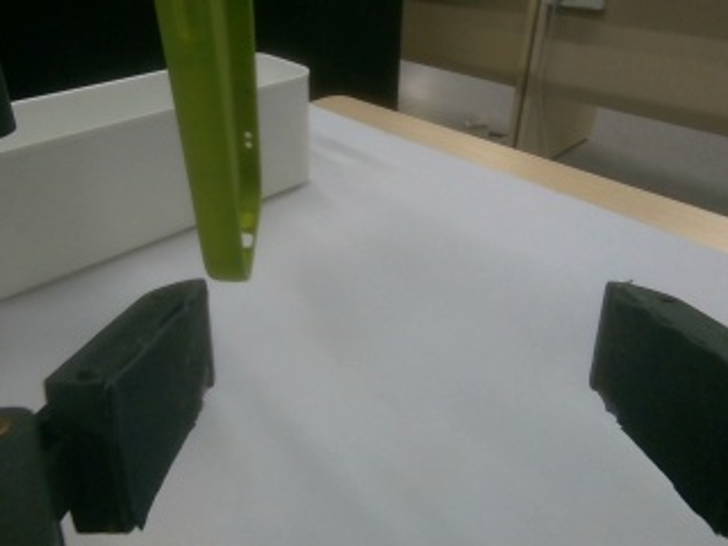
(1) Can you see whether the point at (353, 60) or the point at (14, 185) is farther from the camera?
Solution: the point at (353, 60)
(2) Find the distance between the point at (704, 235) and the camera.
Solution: about 396 millimeters
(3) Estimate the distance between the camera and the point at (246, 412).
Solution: about 244 millimeters
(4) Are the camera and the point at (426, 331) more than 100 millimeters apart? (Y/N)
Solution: Y
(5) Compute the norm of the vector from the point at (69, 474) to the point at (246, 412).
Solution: about 185 millimeters
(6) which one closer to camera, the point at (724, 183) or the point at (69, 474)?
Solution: the point at (69, 474)
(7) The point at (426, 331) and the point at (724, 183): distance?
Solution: about 2089 millimeters
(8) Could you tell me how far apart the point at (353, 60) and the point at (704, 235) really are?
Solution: about 1269 millimeters
